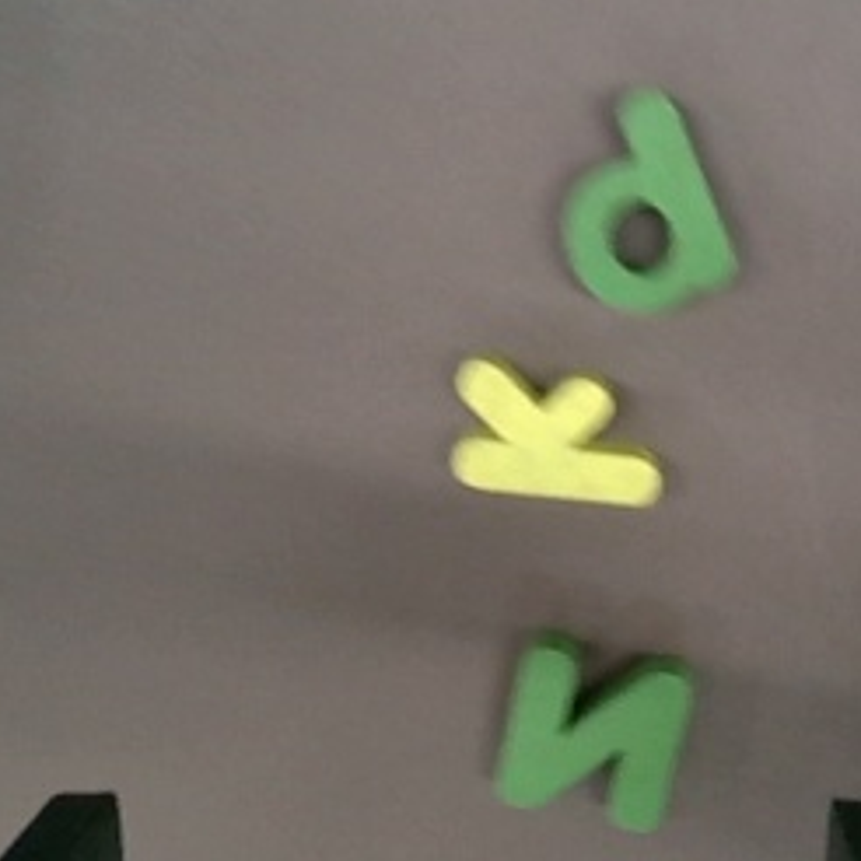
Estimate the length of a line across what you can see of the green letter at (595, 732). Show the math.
Real size ~ 3.1 cm
Opposite edges: (510, 714), (681, 752)
Size in pixels = sqrt((681 - 510)**2 + (752 - 714)**2) = 175 px
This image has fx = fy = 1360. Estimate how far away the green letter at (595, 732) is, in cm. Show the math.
Depth = focal length * real size / size in pixels = 1360 * 3.1 / 175 = 24.1 cm
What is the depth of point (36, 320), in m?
0.232
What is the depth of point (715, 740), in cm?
24.5
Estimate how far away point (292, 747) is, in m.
0.250
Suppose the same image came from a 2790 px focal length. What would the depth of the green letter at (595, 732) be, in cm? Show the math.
Depth = focal length * real size / size in pixels = 2790 * 3.1 / 175 = 49.4 cm
